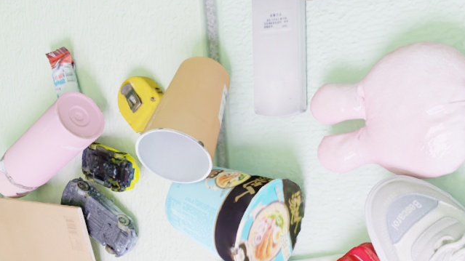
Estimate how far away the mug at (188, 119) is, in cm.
69.0
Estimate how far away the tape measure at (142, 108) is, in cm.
79.0
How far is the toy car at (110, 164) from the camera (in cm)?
82.8
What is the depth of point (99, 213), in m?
0.828
